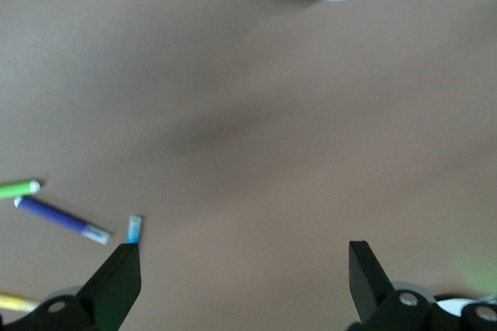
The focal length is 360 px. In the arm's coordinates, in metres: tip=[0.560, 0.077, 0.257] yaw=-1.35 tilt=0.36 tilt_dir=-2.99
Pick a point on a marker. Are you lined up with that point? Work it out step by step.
Marker: pixel (49, 213)
Going straight down, the gripper lands at: (261, 63)
Error right in the image ≈ -0.298 m
Error up in the image ≈ -0.209 m
Image right, in the arm's axes = (cos(yaw), sin(yaw)) = (cos(-1.35), sin(-1.35)) = (0.219, -0.976)
Image up, in the arm's axes = (-sin(yaw), cos(yaw)) = (0.976, 0.219)
Move = error right × image right + error up × image up = -0.298 × (0.219, -0.976) + (-0.209) × (0.976, 0.219) = (-0.269, 0.245) m
New position = tip + move = (0.560, 0.077) + (-0.269, 0.245) = (0.291, 0.322) m
Length of the move = √((-0.269)² + 0.245²) = 0.364 m
Lined up (within 0.02 m)? 0.364 ≥ 0.02, so no
